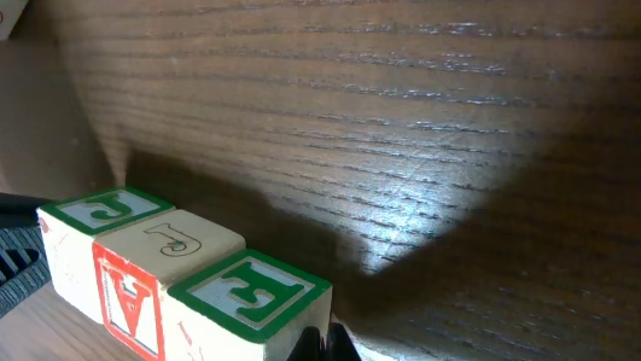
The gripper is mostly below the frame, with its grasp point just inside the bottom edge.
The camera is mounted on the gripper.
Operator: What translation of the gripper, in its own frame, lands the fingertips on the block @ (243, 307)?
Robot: left: 0.016 m, then up: 0.015 m, then back: 0.000 m
